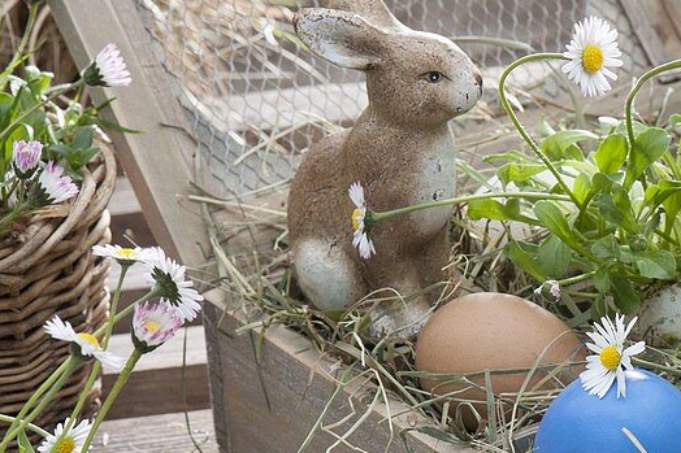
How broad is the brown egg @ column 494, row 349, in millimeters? 39 millimeters
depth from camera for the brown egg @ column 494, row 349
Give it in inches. 31.0 inches
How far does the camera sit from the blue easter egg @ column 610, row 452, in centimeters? 73.4 centimeters
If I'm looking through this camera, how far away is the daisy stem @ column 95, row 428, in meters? 0.698 meters
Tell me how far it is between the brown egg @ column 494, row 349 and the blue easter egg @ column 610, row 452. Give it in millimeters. 69 millimeters
